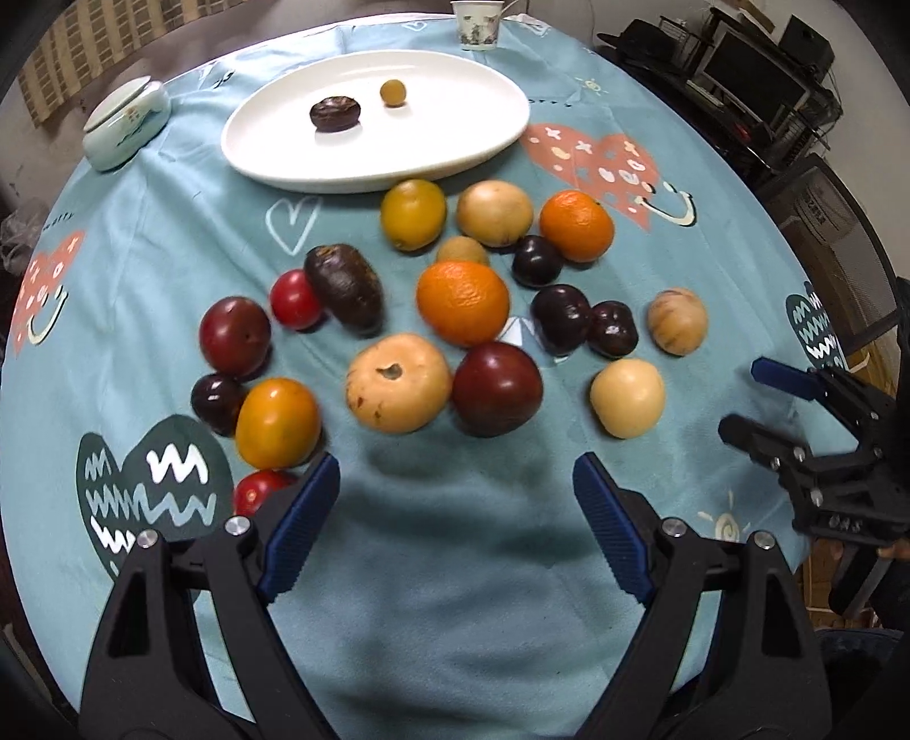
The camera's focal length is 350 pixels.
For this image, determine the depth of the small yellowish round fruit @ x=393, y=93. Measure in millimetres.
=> roughly 238 millimetres
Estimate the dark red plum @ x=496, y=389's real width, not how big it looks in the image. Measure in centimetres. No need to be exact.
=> roughly 4 centimetres
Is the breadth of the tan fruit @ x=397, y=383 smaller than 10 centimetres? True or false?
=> true
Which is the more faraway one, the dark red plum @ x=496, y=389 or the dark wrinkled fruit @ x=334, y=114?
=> the dark wrinkled fruit
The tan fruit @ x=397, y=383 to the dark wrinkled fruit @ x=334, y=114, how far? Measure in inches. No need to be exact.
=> roughly 9 inches
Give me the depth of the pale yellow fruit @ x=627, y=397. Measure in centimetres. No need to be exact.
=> roughly 15 centimetres
